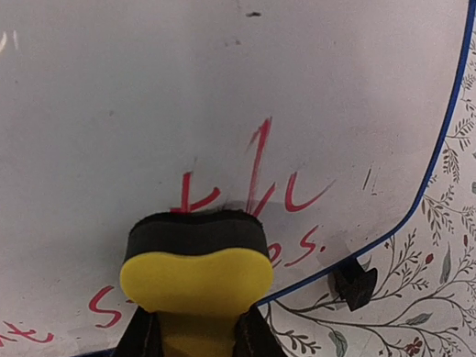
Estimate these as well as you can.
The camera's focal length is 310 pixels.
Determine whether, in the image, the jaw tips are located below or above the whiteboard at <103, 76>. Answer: below
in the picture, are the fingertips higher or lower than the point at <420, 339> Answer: higher
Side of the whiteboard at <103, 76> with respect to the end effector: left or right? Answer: left
